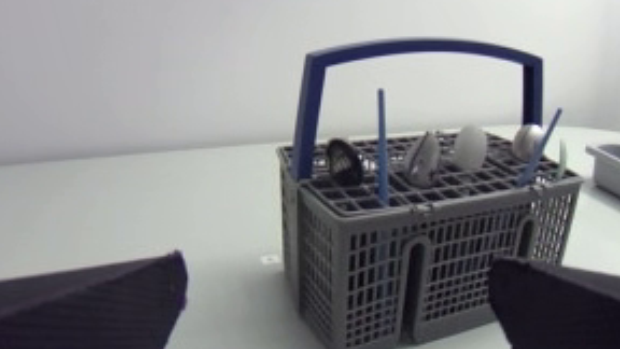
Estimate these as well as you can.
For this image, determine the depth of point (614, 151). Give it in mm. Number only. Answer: 655
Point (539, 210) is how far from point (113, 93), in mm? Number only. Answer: 651
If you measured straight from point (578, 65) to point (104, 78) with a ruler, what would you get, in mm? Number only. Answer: 1020
